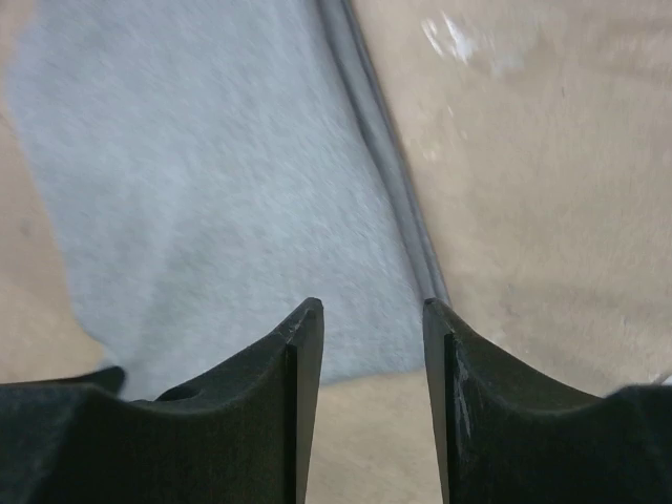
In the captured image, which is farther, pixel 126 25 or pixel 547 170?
pixel 126 25

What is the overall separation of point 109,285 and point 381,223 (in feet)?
0.668

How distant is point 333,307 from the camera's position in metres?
0.233

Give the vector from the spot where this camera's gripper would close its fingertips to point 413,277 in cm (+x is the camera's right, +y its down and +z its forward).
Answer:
(2.4, -0.6, 6.2)

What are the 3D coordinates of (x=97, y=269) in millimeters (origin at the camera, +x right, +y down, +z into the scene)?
(-160, 12, 321)

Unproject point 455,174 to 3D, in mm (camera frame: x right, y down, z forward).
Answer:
(52, -34, 195)

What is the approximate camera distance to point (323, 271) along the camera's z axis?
0.233 metres

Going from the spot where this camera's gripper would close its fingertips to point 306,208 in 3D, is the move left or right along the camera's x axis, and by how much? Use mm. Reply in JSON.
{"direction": "left", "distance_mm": 27}

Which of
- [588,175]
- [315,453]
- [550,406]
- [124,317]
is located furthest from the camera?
[124,317]

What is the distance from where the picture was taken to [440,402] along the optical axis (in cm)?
10.6

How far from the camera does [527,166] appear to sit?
0.180 meters

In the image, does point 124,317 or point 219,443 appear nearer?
point 219,443

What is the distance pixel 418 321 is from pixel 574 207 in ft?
0.279

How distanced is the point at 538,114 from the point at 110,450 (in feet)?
0.600

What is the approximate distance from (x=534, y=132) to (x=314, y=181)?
0.104m

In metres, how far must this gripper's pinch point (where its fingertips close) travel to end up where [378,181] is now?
0.081

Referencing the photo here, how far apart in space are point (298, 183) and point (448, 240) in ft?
0.267

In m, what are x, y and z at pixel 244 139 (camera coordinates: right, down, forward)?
(-0.047, -0.059, 0.245)

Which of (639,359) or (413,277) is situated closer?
(639,359)

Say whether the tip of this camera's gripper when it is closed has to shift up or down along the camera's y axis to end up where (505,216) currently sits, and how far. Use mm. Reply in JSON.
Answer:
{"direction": "up", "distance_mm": 33}

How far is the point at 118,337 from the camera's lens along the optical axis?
12.69 inches

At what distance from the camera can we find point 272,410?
7.6 cm

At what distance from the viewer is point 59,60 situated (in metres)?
0.303

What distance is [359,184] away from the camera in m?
0.216

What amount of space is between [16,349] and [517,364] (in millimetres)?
422

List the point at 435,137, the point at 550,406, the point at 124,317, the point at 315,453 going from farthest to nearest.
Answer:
the point at 124,317 > the point at 315,453 > the point at 435,137 > the point at 550,406

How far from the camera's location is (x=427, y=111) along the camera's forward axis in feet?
0.644
